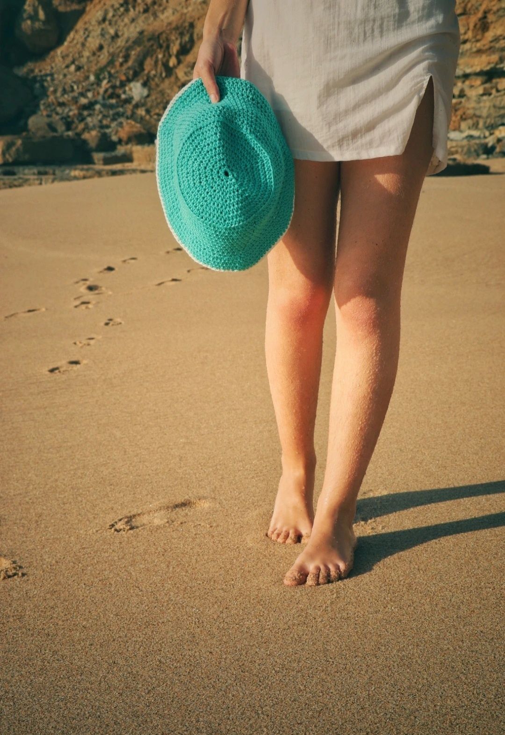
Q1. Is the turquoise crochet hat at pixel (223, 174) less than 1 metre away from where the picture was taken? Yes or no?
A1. No

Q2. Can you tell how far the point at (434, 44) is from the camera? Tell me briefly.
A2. Depth: 1.94 metres.

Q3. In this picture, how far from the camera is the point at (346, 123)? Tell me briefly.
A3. The camera is 1.98 metres from the point at (346, 123).

